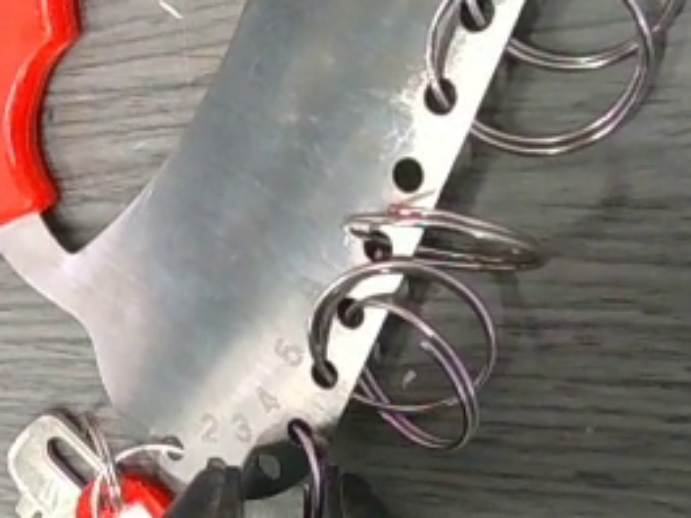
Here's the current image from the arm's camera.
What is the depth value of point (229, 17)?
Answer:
138 mm
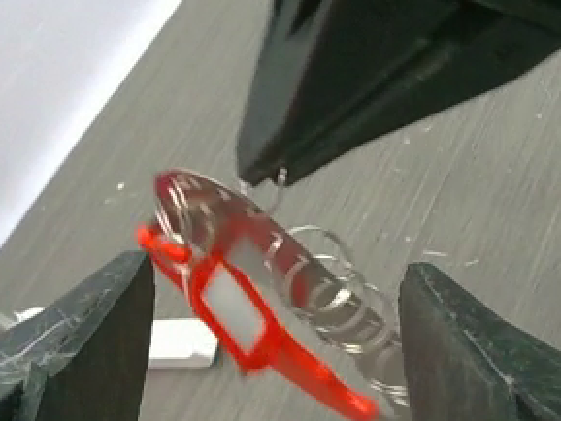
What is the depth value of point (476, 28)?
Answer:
143 mm
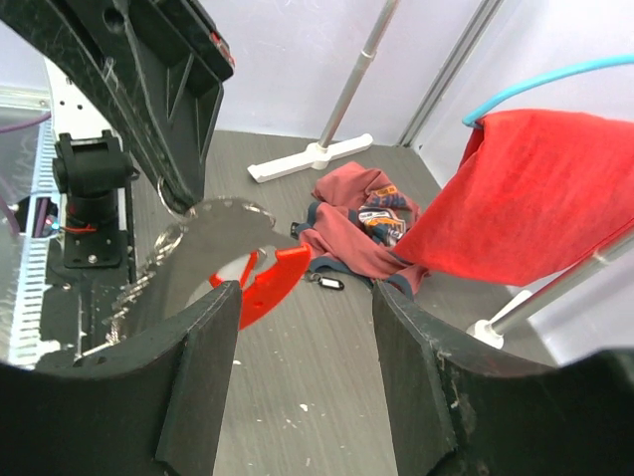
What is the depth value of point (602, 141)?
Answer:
445 mm
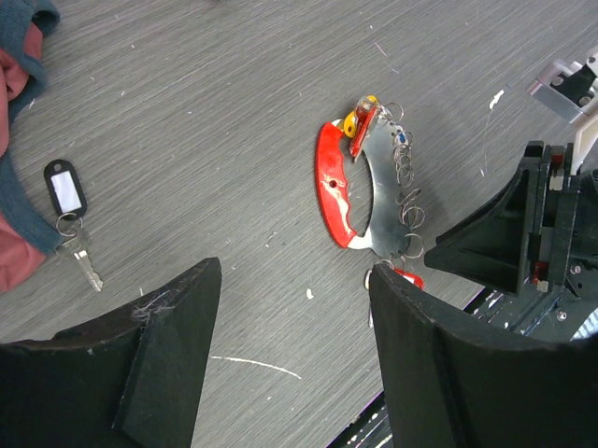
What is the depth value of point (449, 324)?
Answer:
83 mm
